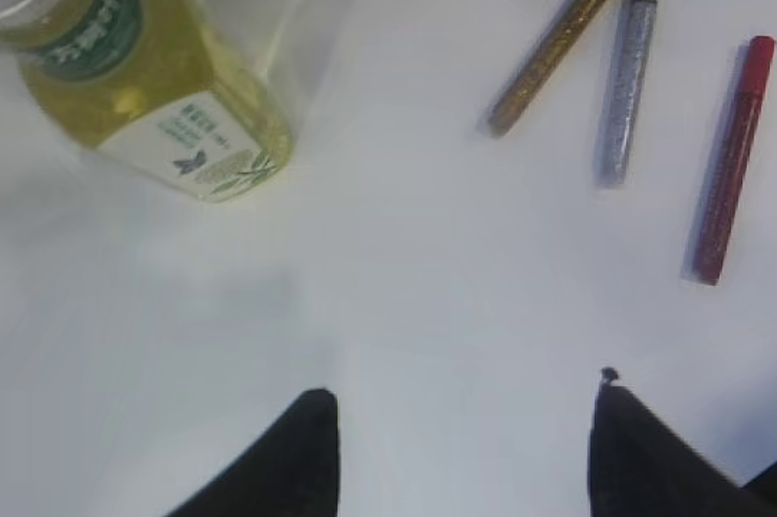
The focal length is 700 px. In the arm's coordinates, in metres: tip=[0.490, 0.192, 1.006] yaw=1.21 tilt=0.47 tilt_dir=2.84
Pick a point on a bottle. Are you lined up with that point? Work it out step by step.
Bottle: pixel (124, 63)
Going straight down, the gripper lands at: (471, 362)
Gap right in the picture ~ -0.110 m
Gap up in the picture ~ 0.099 m
Picture right, in the arm's axes = (cos(yaw), sin(yaw)) = (cos(1.21), sin(1.21)) = (0.353, 0.936)
Picture up, in the arm's axes = (-sin(yaw), cos(yaw)) = (-0.936, 0.353)
Move = gap right * picture right + gap up * picture up = -0.110 * (0.353, 0.936) + 0.099 * (-0.936, 0.353) = (-0.131, -0.068) m
Target = tip + move = (0.490, 0.192) + (-0.131, -0.068) = (0.359, 0.124) m
Distance to move = sqrt((-0.131)**2 + (-0.068)**2) = 0.148 m
Lined up (within 0.02 m)? 0.148 >= 0.02, so no
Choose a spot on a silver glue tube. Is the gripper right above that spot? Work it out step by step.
Silver glue tube: pixel (641, 20)
Going straight down, the gripper lands at: (471, 362)
Gap right in the picture ~ 0.086 m
Gap up in the picture ~ 0.178 m
Picture right, in the arm's axes = (cos(yaw), sin(yaw)) = (cos(1.21), sin(1.21)) = (0.353, 0.936)
Picture up, in the arm's axes = (-sin(yaw), cos(yaw)) = (-0.936, 0.353)
Move = gap right * picture right + gap up * picture up = 0.086 * (0.353, 0.936) + 0.178 * (-0.936, 0.353) = (-0.136, 0.143) m
Target = tip + move = (0.490, 0.192) + (-0.136, 0.143) = (0.354, 0.335) m
Distance to move = sqrt((-0.136)**2 + 0.143**2) = 0.197 m
Lined up (within 0.02 m)? 0.197 >= 0.02, so no
